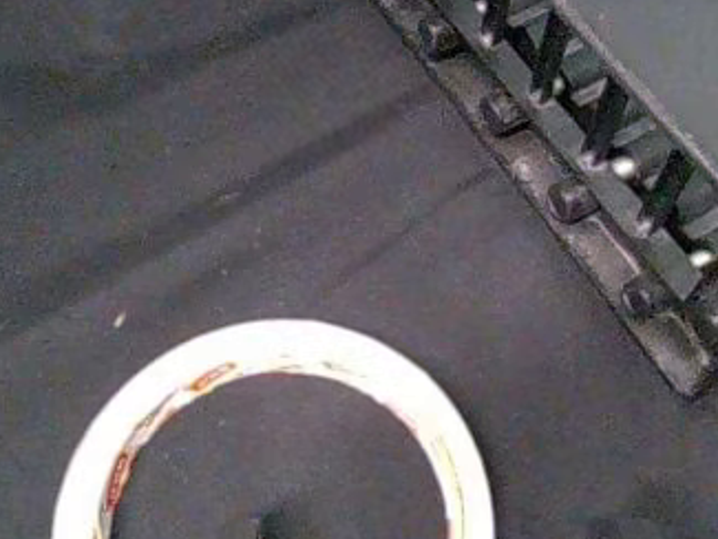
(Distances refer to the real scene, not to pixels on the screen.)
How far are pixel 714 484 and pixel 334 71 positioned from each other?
15.4 cm

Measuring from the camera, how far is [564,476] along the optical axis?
0.647 feet

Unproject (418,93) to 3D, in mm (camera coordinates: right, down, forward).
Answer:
(18, -51, 254)

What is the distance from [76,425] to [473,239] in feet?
0.36

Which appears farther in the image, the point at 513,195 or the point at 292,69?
the point at 292,69

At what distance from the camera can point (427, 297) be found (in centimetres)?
22.1

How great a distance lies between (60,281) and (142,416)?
48 mm

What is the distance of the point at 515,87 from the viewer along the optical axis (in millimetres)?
229

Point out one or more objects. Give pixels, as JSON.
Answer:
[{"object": "white tape", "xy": [272, 537]}]

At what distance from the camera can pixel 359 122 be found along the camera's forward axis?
0.25 m

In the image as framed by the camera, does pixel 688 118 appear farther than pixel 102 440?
No

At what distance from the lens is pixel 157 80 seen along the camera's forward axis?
25.8cm

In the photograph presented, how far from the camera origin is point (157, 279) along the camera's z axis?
0.739 ft

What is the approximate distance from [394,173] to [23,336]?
0.10 metres

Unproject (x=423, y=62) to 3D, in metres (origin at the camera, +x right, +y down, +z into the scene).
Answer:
(0.019, -0.061, 0.257)

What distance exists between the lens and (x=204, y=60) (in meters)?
0.26

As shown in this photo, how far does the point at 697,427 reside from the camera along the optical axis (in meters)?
0.20

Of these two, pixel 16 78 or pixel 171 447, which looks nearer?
pixel 171 447
